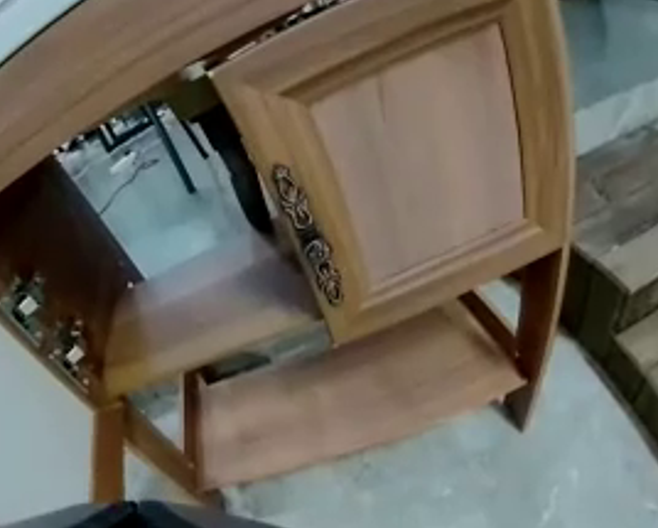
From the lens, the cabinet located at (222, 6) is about 21.7 centimeters away.
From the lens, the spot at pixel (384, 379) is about 65.5 centimeters away.
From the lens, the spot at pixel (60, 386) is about 27.9 centimeters away.
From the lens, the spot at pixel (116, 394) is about 36.4 centimeters away.
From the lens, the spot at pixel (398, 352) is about 68.9 centimeters away.
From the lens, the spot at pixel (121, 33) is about 20.0 centimeters away.
